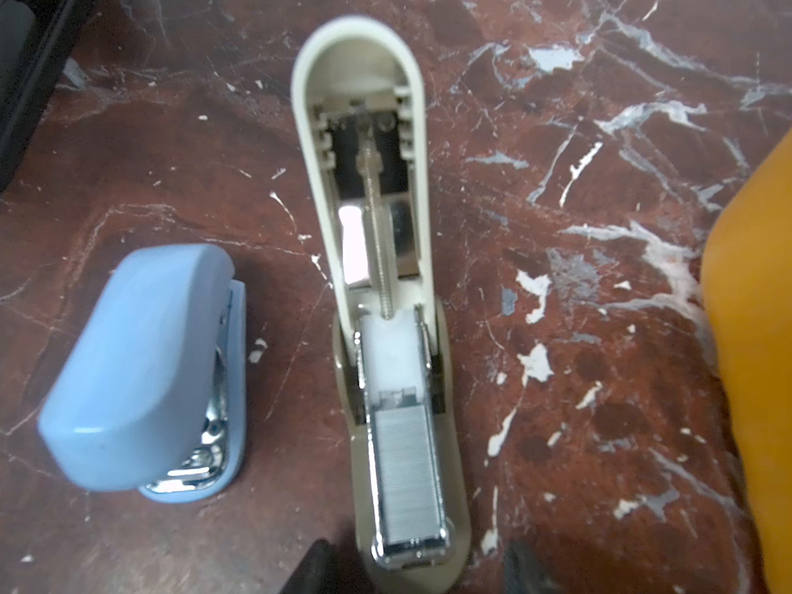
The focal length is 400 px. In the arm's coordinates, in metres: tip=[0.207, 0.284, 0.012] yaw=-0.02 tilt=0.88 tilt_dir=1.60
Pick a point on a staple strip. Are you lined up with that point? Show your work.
Staple strip: pixel (408, 465)
Going straight down, the gripper lands at: (409, 559)
Offset right in the picture ≈ 0.002 m
Offset up in the picture ≈ 0.019 m
Picture right, in the arm's axes = (cos(yaw), sin(yaw)) = (cos(-0.02), sin(-0.02)) = (1.000, -0.020)
Picture up, in the arm's axes = (-sin(yaw), cos(yaw)) = (0.020, 1.000)
Move = offset right * picture right + offset up * picture up = 0.002 * (1.000, -0.020) + 0.019 * (0.020, 1.000) = (0.002, 0.019) m
Goal = tip + move = (0.207, 0.284) + (0.002, 0.019) = (0.209, 0.303) m
Length of the move = sqrt(0.002^2 + 0.019^2) = 0.019 m
Lined up (within 0.02 m)? 0.019 < 0.02, so yes
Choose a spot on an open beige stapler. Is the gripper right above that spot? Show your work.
Open beige stapler: pixel (371, 158)
Going straight down, the gripper lands at: (409, 559)
Offset right in the picture ≈ -0.003 m
Offset up in the picture ≈ 0.071 m
Picture right, in the arm's axes = (cos(yaw), sin(yaw)) = (cos(-0.02), sin(-0.02)) = (1.000, -0.020)
Picture up, in the arm's axes = (-sin(yaw), cos(yaw)) = (0.020, 1.000)
Move = offset right * picture right + offset up * picture up = -0.003 * (1.000, -0.020) + 0.071 * (0.020, 1.000) = (-0.002, 0.071) m
Goal = tip + move = (0.207, 0.284) + (-0.002, 0.071) = (0.205, 0.355) m
Length of the move = sqrt((-0.002)^2 + 0.071^2) = 0.071 m
Lined up (within 0.02 m)? 0.071 >= 0.02, so no
